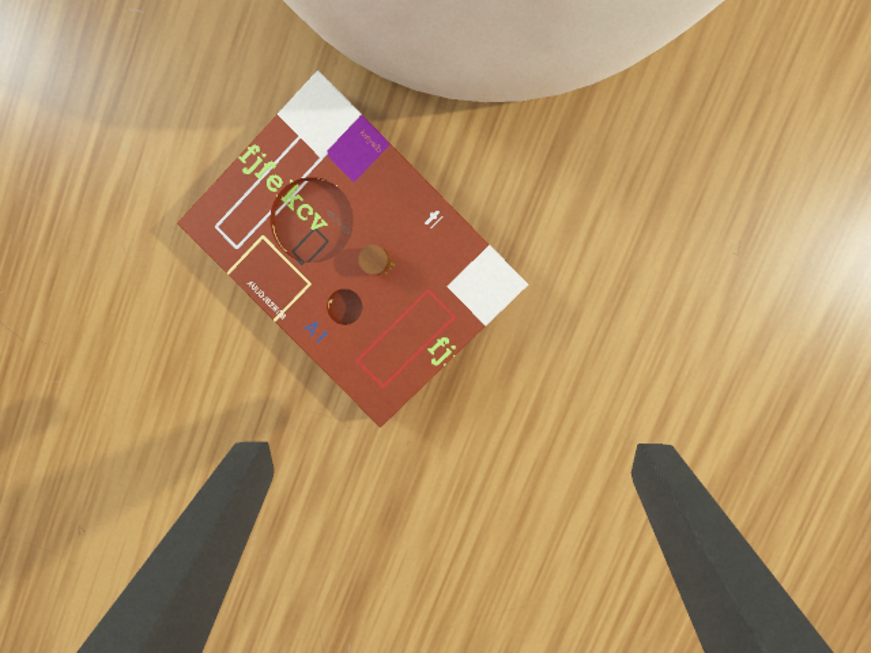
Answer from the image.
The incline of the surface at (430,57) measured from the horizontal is 85°.
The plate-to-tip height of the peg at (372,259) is 0.9 centimeters.
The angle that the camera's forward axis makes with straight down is 5°.
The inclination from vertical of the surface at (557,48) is 4°.
